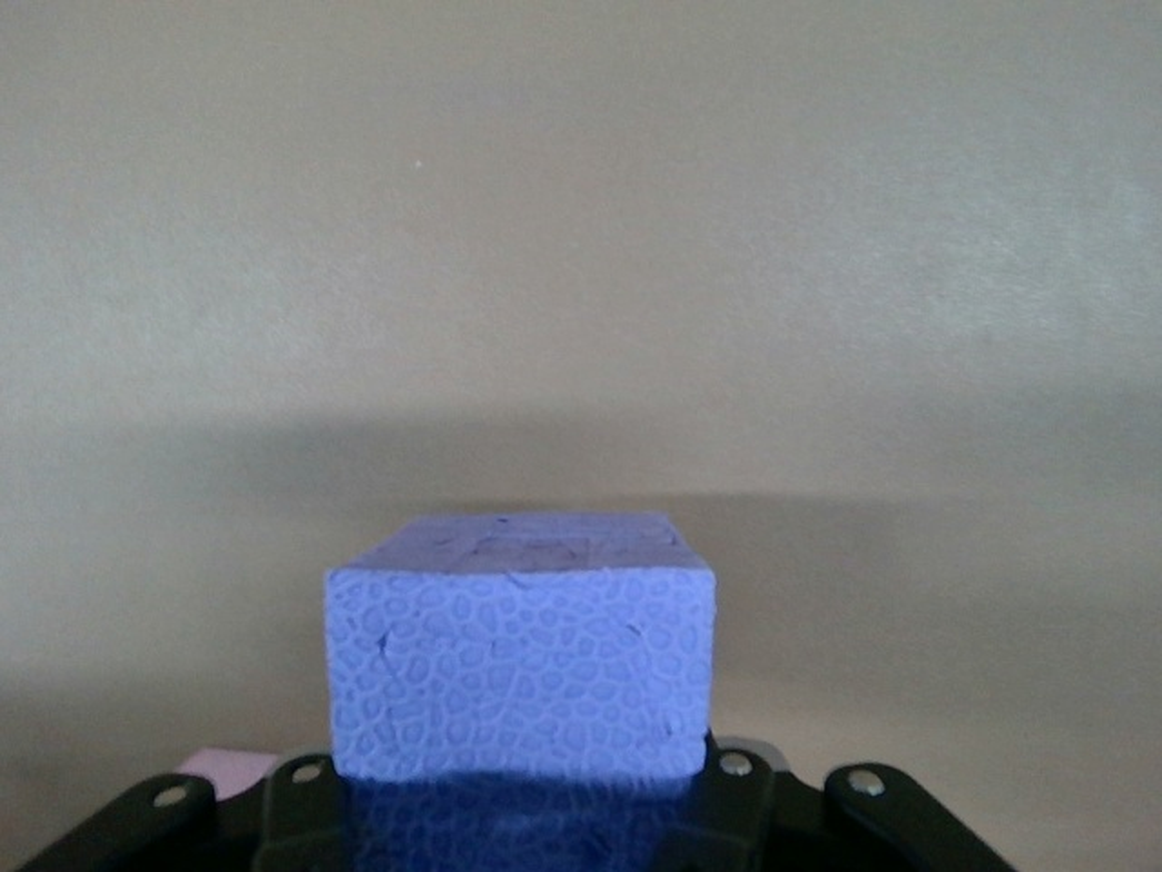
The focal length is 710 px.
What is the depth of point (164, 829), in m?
0.098
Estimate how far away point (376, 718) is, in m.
0.109
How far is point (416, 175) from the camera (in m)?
0.227
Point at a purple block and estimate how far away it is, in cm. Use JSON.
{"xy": [534, 645], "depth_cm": 10.8}
